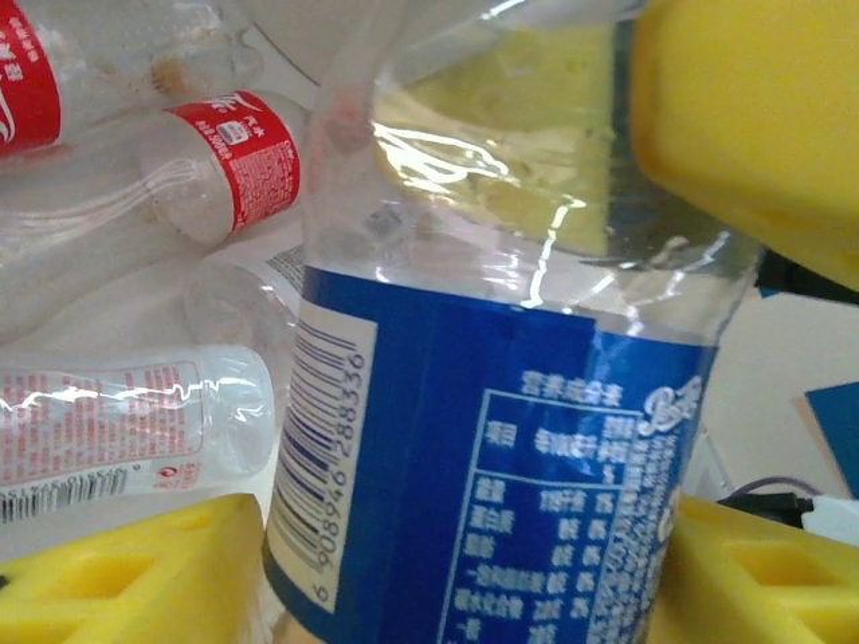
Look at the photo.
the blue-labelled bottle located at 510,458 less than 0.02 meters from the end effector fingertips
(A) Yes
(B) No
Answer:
B
